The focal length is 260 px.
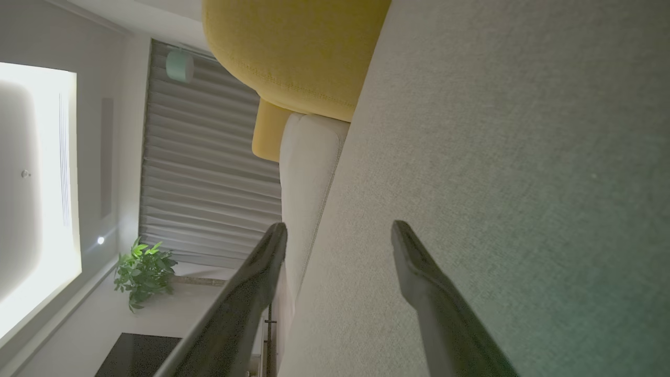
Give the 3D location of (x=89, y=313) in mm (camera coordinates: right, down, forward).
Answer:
(-2759, 1171, 2765)

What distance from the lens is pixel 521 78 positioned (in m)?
0.134

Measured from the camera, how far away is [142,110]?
10.345ft

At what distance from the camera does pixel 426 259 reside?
8.5 cm

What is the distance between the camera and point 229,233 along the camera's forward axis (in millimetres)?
4132

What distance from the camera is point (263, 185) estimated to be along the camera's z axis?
13.031 ft

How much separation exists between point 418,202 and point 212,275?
4.361m

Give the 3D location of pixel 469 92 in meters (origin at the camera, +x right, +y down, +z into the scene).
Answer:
(0.087, -0.076, 0.165)

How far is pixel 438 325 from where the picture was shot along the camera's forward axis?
6.6cm

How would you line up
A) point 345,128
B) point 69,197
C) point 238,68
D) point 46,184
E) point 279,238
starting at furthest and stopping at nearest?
point 69,197 > point 46,184 > point 345,128 > point 238,68 > point 279,238

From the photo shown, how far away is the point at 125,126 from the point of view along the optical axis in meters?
3.178

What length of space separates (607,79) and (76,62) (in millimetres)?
3676

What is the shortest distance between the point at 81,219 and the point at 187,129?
5.418 ft

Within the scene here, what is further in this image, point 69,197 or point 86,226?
point 86,226

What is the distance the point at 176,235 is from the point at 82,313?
4.861 feet

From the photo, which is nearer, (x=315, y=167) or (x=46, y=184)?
(x=315, y=167)

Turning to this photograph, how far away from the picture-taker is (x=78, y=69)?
2.373m

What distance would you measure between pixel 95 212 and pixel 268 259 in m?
4.231

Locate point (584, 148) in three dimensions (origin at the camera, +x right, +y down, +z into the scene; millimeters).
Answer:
(103, -25, 103)

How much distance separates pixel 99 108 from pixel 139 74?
617mm

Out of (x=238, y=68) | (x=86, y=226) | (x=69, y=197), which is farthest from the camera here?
(x=86, y=226)

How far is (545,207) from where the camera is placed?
4.49 inches

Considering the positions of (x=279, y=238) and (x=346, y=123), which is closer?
(x=279, y=238)
